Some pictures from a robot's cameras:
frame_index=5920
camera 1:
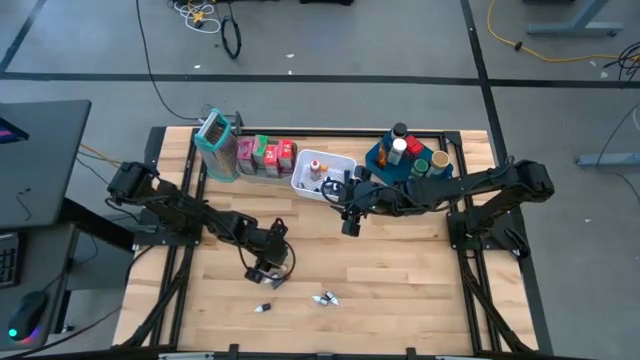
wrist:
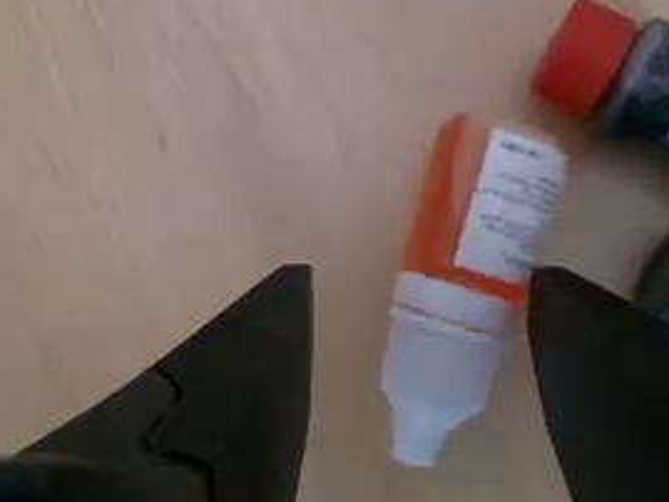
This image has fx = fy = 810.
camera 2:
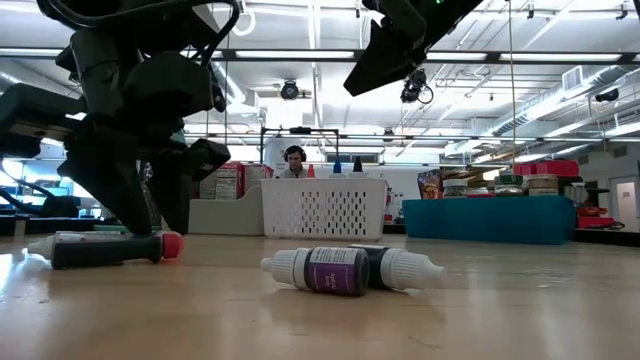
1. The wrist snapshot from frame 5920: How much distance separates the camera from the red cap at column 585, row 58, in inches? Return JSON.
{"result_in": 4.5}
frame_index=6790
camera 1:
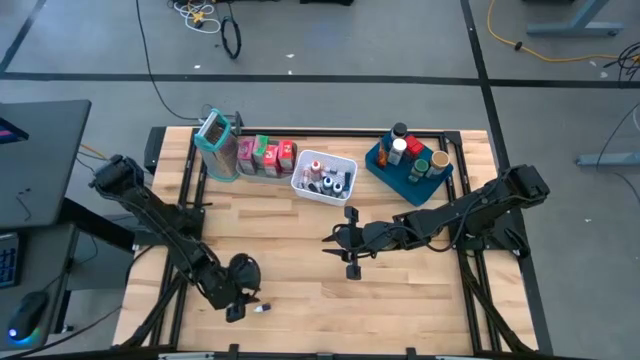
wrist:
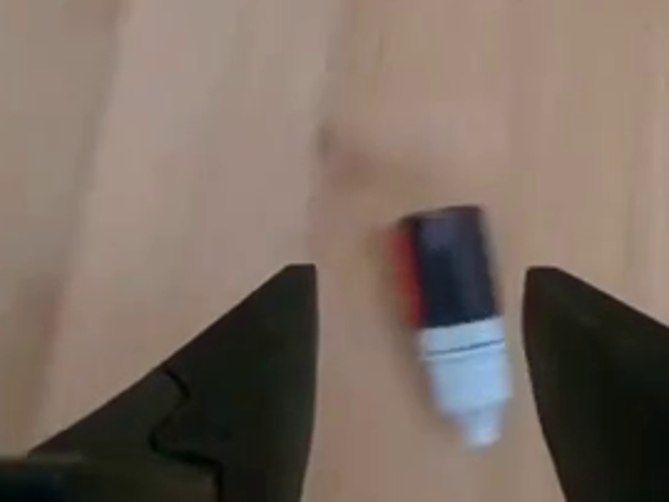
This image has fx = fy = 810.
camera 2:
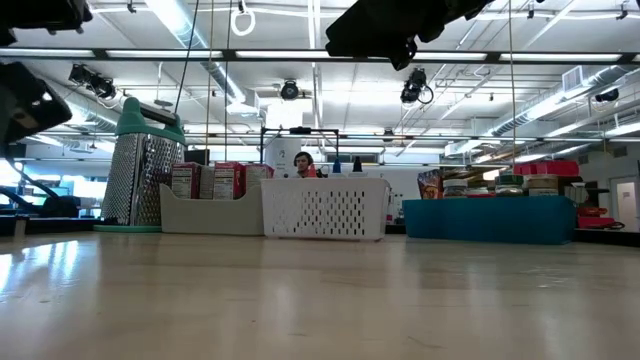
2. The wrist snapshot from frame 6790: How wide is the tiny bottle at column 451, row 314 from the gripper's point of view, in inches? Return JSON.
{"result_in": 0.7}
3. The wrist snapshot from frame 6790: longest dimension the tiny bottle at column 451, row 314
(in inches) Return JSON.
{"result_in": 2.0}
